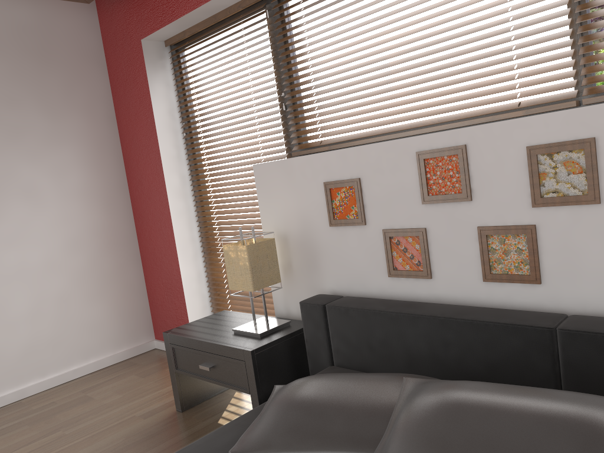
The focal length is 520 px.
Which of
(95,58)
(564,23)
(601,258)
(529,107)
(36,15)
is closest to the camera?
(601,258)

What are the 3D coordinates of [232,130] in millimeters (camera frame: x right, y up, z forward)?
(-418, 573, 3130)

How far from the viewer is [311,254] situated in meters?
2.46

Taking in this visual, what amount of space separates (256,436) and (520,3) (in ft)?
5.76

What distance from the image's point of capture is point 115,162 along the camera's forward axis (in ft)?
12.2

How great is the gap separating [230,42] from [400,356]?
2014 millimetres

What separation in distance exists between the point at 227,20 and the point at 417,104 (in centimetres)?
135

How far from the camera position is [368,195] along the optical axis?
217 cm

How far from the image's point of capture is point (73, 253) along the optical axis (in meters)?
3.47

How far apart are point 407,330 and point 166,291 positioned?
218 centimetres

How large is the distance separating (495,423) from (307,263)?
141 centimetres

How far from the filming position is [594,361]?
149 centimetres

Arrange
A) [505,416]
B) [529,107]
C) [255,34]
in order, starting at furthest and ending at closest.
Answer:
[255,34] → [529,107] → [505,416]

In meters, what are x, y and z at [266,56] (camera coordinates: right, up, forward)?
(-0.20, 0.95, 2.92)

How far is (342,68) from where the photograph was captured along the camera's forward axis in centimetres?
257

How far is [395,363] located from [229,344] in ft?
2.46

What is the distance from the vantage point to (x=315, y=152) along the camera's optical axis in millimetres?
2687

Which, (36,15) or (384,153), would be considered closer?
(384,153)

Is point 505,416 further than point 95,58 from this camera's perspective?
No

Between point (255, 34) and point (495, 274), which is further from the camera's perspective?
point (255, 34)

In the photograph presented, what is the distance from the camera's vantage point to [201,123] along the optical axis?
135 inches

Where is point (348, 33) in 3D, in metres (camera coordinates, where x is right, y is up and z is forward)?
(0.23, 0.93, 2.51)

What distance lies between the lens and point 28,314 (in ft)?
10.7
